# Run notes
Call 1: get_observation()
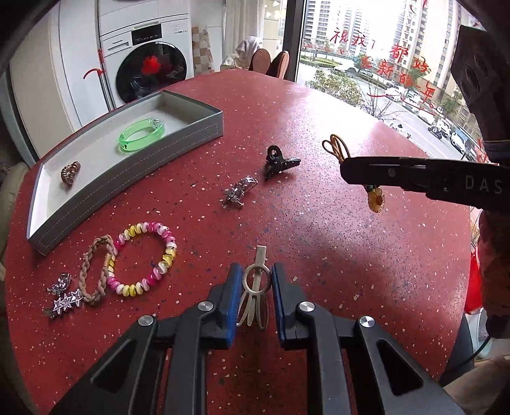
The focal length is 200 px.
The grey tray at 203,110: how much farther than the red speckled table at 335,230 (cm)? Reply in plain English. The offset in depth of the grey tray at 203,110 relative to the red speckled table at 335,230 is 8.3 centimeters.
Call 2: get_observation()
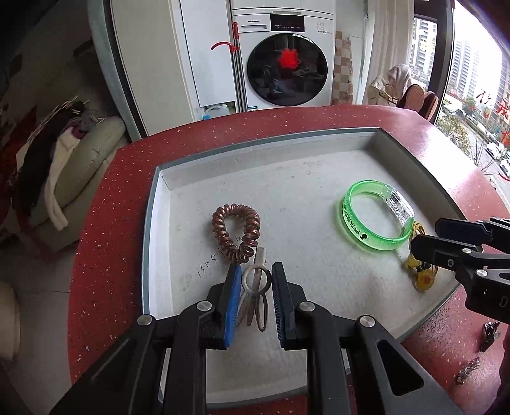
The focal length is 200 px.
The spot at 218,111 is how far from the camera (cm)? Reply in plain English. The depth at the spot at 218,111 is 109.0 centimeters.
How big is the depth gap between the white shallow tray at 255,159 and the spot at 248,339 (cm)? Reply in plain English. With the spot at 248,339 set to zero depth, the white shallow tray at 255,159 sits at 9.6 centimeters.
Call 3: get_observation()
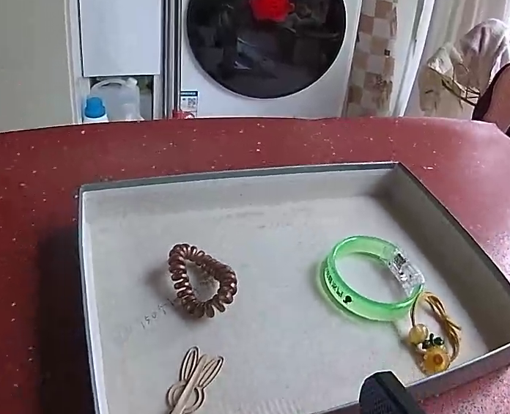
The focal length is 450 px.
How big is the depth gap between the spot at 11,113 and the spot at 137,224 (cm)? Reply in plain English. From the camera, the spot at 11,113 is more distant than the spot at 137,224 by 63.2 centimeters.
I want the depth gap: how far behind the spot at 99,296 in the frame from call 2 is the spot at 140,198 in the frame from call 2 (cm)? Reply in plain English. Relative to the spot at 99,296 in the frame from call 2, the spot at 140,198 in the frame from call 2 is further back by 7.6 centimeters.
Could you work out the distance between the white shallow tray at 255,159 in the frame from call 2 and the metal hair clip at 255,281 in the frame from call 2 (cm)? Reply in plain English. A straight line from the white shallow tray at 255,159 in the frame from call 2 to the metal hair clip at 255,281 in the frame from call 2 would be 13.5 centimeters long.
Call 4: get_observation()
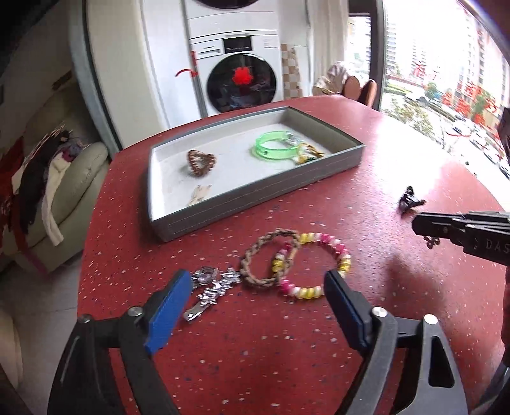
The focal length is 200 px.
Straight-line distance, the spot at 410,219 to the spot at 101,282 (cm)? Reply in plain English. The straight-line distance between the spot at 410,219 and the spot at 101,282 is 38.0 centimeters.
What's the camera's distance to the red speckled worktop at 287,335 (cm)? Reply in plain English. The red speckled worktop at 287,335 sits 13.0 centimeters from the camera.
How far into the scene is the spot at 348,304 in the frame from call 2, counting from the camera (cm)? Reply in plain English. Judging by eye, the spot at 348,304 in the frame from call 2 is 12.2 centimeters from the camera.
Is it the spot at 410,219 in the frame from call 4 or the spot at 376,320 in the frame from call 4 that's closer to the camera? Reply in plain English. In the depth comparison of the spot at 410,219 in the frame from call 4 and the spot at 376,320 in the frame from call 4, the closer one is the spot at 376,320 in the frame from call 4.
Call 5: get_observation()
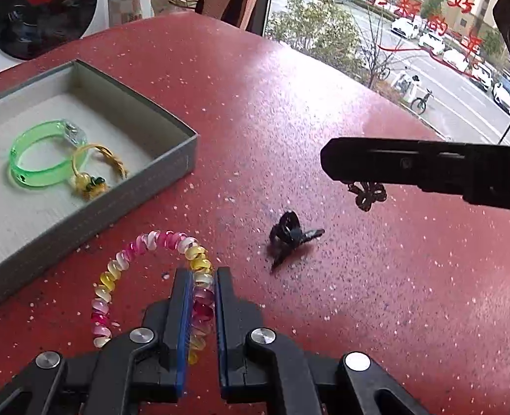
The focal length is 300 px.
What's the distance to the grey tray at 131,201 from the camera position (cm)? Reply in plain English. The camera's distance to the grey tray at 131,201 comes out to 15.2 centimeters.
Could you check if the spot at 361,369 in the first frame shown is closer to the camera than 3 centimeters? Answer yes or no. no
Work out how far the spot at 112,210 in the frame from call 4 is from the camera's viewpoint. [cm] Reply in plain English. Relative to the camera, the spot at 112,210 in the frame from call 4 sits at a depth of 25.6 centimeters.
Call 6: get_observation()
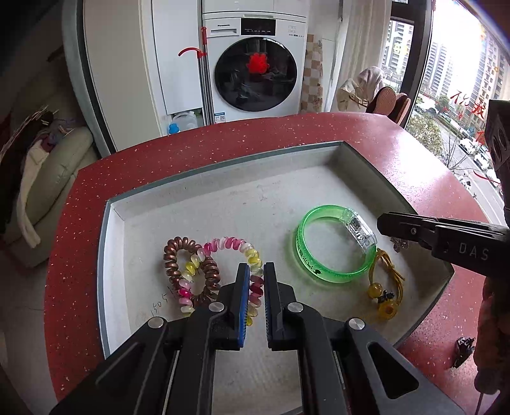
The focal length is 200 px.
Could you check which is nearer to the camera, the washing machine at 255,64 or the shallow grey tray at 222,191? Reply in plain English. Looking at the washing machine at 255,64 and the shallow grey tray at 222,191, what sits nearer the lens is the shallow grey tray.
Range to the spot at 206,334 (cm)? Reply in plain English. Looking through the camera, the spot at 206,334 is about 6.1 centimeters away.
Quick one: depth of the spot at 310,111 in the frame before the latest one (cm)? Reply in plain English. The depth of the spot at 310,111 in the frame before the latest one is 27.4 centimeters.
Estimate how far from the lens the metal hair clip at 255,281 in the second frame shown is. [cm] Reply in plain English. The z-distance from the camera to the metal hair clip at 255,281 in the second frame shown is 12.8 centimeters.
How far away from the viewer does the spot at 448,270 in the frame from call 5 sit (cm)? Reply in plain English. The camera is separated from the spot at 448,270 in the frame from call 5 by 18.3 centimeters.
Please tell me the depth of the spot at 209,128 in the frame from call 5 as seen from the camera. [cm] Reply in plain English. Seen from the camera, the spot at 209,128 in the frame from call 5 lies at a depth of 22.8 centimeters.
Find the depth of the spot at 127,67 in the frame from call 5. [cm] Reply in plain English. The range from the camera to the spot at 127,67 in the frame from call 5 is 27.9 centimeters.
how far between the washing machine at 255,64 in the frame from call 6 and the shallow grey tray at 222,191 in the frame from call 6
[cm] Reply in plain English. Between the washing machine at 255,64 in the frame from call 6 and the shallow grey tray at 222,191 in the frame from call 6, the distance is 106.2 centimeters.
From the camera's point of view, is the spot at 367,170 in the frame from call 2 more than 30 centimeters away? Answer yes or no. no
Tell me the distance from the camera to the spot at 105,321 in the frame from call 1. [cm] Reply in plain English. The camera is separated from the spot at 105,321 in the frame from call 1 by 9.8 centimeters.
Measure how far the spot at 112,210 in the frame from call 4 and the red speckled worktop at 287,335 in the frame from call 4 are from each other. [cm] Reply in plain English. The actual distance between the spot at 112,210 in the frame from call 4 and the red speckled worktop at 287,335 in the frame from call 4 is close to 30.3 centimeters.
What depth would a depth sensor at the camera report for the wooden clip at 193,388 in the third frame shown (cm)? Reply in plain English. The camera sees the wooden clip at 193,388 in the third frame shown at a depth of 23.4 centimeters.
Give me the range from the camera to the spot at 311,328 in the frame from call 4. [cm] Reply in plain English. The spot at 311,328 in the frame from call 4 has a depth from the camera of 13.0 centimeters.
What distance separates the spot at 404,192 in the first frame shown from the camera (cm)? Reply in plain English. The image puts the spot at 404,192 in the first frame shown at a depth of 19.2 centimeters.
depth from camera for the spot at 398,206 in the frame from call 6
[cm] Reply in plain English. Measured from the camera, the spot at 398,206 in the frame from call 6 is 17.3 centimeters away.
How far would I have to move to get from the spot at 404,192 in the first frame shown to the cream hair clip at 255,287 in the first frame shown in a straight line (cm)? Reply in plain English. distance from the spot at 404,192 in the first frame shown to the cream hair clip at 255,287 in the first frame shown is roughly 21.3 centimeters
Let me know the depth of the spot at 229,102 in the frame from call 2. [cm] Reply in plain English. The z-distance from the camera to the spot at 229,102 in the frame from call 2 is 106.4 centimeters.
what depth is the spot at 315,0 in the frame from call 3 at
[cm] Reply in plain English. The camera sees the spot at 315,0 in the frame from call 3 at a depth of 127.3 centimeters.
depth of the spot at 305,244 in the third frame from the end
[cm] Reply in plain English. The spot at 305,244 in the third frame from the end sits 18.2 centimeters from the camera.
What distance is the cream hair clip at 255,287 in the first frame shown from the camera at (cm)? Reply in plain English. The cream hair clip at 255,287 in the first frame shown is at a depth of 10.7 centimeters.
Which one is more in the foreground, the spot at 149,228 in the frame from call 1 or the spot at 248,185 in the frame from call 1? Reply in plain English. Between the spot at 149,228 in the frame from call 1 and the spot at 248,185 in the frame from call 1, the one more in the foreground is the spot at 149,228 in the frame from call 1.
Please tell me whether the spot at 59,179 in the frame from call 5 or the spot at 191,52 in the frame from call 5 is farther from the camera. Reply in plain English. Out of the spot at 59,179 in the frame from call 5 and the spot at 191,52 in the frame from call 5, the one further from the camera is the spot at 191,52 in the frame from call 5.
